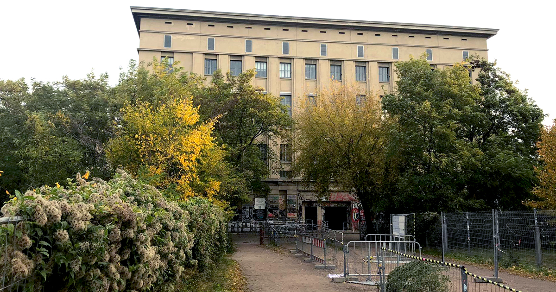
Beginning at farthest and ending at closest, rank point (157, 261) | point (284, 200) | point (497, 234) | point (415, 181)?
point (284, 200) → point (415, 181) → point (497, 234) → point (157, 261)

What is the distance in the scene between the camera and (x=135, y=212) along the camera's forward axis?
5.41m

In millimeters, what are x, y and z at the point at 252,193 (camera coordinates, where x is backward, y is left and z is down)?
(-39312, 2349, 4460)

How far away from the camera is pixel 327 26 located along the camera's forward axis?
4422 centimetres

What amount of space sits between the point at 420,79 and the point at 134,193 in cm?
2227

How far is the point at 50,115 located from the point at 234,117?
1182cm

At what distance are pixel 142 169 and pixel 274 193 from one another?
26.3 meters

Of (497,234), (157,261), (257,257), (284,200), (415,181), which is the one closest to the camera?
(157,261)

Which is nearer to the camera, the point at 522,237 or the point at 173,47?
the point at 522,237

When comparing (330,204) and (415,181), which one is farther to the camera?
(330,204)

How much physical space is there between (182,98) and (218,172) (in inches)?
215

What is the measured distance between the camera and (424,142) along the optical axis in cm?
2344

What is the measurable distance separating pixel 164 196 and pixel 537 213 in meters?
11.8

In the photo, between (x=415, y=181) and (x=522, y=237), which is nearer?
(x=522, y=237)

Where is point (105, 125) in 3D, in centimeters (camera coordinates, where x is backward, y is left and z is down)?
(-2441, 994, -116)

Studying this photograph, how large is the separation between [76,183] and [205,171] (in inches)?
493

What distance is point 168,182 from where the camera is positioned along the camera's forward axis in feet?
54.0

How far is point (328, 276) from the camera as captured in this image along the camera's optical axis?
13.0 meters

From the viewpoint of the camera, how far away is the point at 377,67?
146 ft

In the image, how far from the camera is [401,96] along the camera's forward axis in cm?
2581

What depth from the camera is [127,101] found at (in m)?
19.7

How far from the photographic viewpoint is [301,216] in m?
41.2

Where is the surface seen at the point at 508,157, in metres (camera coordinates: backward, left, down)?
(-22.95, -12.54, 0.64)
